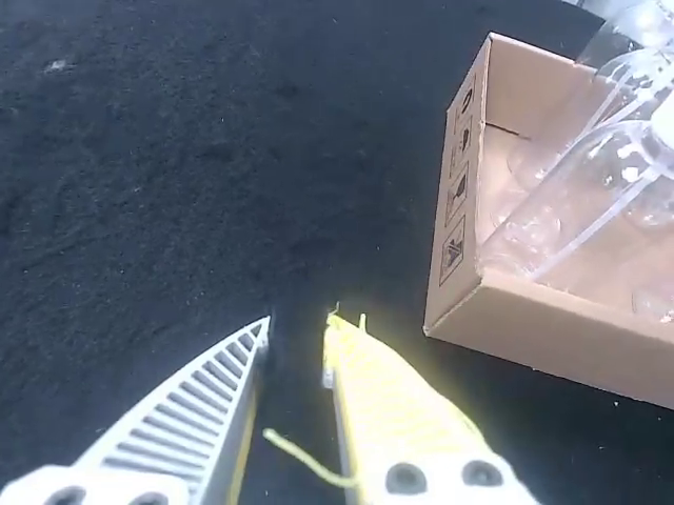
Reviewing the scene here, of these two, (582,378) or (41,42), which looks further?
(41,42)

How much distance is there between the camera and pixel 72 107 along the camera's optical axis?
0.235 metres

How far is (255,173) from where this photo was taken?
0.234m

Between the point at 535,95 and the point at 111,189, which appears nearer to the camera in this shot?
the point at 111,189

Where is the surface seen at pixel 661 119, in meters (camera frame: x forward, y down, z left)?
(0.153, -0.040, -0.107)

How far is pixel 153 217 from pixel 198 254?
1.08 inches

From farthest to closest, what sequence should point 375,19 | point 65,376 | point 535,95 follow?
point 375,19
point 535,95
point 65,376

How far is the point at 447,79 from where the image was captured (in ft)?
0.982

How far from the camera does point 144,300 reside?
0.625 feet

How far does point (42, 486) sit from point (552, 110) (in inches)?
10.85

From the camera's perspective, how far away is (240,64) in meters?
0.273

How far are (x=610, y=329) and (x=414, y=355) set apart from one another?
72mm

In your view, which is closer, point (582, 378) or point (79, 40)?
point (582, 378)

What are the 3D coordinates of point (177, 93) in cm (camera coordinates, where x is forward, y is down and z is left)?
(25.3, -8.0, 7.8)

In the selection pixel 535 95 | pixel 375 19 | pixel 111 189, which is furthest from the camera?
pixel 375 19

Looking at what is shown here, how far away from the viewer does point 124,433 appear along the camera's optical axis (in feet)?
0.286

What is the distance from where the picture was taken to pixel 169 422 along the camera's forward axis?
3.62 inches

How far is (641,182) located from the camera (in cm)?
14.8

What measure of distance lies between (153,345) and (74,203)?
75 mm

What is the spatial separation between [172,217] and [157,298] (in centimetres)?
4.0

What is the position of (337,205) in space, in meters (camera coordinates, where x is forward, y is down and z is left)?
(0.232, -0.019, -0.006)

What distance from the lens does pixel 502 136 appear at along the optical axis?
279mm

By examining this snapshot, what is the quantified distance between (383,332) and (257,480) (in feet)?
0.244
